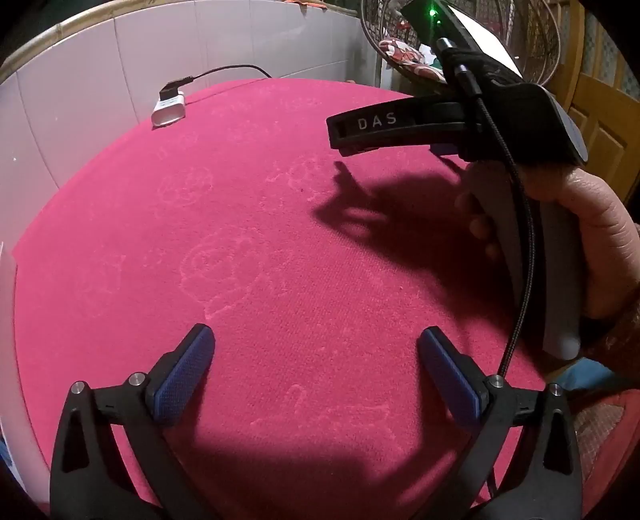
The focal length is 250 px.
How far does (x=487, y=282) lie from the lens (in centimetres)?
12.6

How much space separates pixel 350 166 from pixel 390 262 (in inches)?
3.87

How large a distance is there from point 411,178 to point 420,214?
4.4 centimetres

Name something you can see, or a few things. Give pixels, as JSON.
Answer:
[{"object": "wooden panelled door", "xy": [600, 120]}]

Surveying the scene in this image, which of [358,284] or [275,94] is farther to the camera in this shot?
[275,94]

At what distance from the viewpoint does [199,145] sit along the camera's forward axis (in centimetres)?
22.9

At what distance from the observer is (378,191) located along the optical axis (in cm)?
17.3

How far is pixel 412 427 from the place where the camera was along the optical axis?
0.085 m

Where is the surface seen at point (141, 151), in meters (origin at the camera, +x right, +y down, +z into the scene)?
(-0.230, -0.147, 0.240)

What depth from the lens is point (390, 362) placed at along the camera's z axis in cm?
10.4

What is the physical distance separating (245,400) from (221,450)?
0.028 meters

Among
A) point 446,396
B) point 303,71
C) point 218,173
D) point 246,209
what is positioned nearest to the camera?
point 446,396

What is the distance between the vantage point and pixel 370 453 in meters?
0.079

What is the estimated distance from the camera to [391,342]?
0.361ft

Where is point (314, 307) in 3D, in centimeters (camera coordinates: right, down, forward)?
(-0.1, 2.3, 12.2)

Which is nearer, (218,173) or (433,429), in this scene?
(433,429)

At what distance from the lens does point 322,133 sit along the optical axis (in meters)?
0.230

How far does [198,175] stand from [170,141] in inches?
4.76
